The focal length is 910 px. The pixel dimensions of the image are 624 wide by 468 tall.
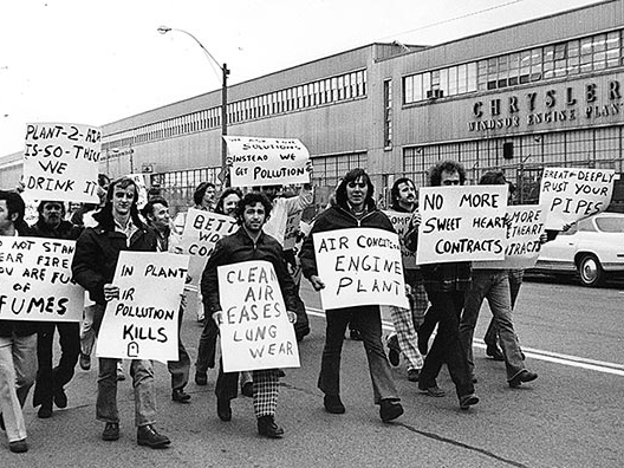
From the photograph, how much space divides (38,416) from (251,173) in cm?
442

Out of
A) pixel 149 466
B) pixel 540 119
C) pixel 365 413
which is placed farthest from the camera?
pixel 540 119

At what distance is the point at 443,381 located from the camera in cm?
818

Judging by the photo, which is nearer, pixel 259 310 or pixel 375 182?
pixel 259 310

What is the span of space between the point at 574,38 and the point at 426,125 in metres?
9.68

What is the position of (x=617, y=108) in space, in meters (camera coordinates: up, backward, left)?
(4.50, -32.70, -10.93)

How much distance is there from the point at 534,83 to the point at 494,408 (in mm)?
31468

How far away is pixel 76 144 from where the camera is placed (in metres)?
8.35

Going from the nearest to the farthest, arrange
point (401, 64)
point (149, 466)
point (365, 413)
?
point (149, 466) → point (365, 413) → point (401, 64)

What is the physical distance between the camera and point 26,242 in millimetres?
6280

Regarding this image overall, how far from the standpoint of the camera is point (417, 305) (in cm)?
864

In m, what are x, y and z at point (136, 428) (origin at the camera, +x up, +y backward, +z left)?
(-1.38, -6.40, 1.24)

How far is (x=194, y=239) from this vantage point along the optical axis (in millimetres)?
9578

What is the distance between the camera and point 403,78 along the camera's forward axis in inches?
1751

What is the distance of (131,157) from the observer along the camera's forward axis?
242 ft

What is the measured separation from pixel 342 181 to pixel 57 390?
279 centimetres

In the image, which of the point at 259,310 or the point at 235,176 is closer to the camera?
the point at 259,310

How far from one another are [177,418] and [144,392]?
858 millimetres

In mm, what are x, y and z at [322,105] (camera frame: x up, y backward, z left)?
(7225, -51148, -563)

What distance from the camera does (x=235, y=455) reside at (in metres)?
5.83

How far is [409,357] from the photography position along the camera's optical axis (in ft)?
26.5

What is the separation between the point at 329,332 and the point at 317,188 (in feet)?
89.0

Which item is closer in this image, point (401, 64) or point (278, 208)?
point (278, 208)
